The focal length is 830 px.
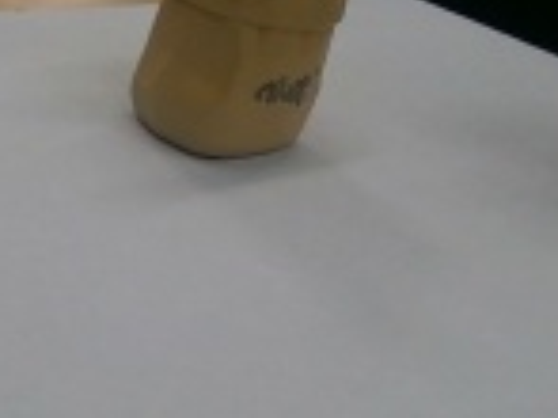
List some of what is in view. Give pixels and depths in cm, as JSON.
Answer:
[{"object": "pot", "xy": [244, 55], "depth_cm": 34.5}]

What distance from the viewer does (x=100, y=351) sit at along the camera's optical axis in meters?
0.23

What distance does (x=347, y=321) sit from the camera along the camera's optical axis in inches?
11.14

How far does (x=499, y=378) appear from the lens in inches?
10.98

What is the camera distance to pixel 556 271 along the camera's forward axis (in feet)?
1.18

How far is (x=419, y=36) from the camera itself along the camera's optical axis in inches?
25.08

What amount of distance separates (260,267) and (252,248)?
13mm

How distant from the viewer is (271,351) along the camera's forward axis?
10.01 inches

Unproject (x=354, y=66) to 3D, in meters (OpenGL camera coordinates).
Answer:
(0.043, 0.087, -0.541)

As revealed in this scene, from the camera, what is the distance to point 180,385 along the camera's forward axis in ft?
0.75

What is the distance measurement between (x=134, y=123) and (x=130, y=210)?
0.266 ft

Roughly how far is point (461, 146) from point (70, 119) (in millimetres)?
210

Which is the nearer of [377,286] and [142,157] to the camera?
[377,286]

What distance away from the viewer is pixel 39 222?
281mm

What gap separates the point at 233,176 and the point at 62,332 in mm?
140

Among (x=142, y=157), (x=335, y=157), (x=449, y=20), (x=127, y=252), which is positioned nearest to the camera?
(x=127, y=252)

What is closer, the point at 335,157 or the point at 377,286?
the point at 377,286

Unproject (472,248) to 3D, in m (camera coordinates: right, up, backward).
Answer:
(0.077, -0.017, -0.358)
